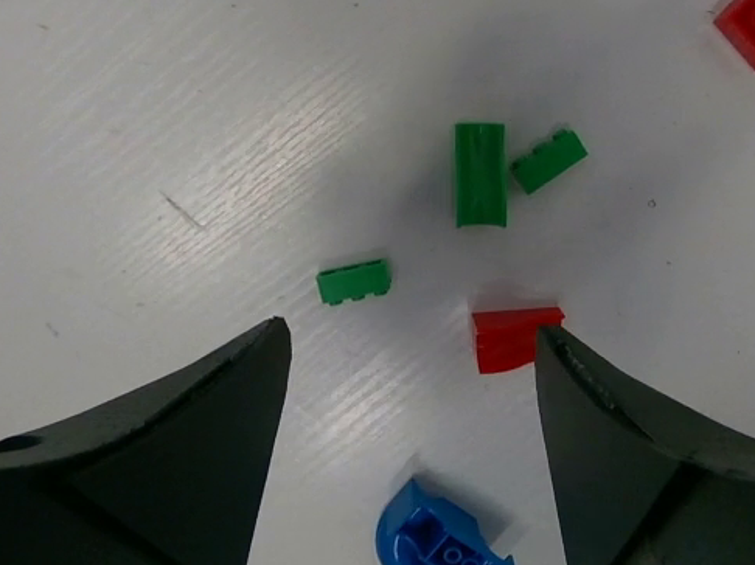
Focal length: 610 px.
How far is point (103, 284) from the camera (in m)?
0.21
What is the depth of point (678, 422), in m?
0.09
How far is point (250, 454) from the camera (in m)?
0.12
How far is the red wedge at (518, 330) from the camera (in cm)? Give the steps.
True span ≈ 2.1 cm
Opposite edges: (517, 308), (522, 366)
Span in the image = sqrt((522 - 517)^2 + (366 - 308)^2) = 58 px
Depth = focal length * true span / span in the image = 610 * 2.1 / 58 = 22.1 cm
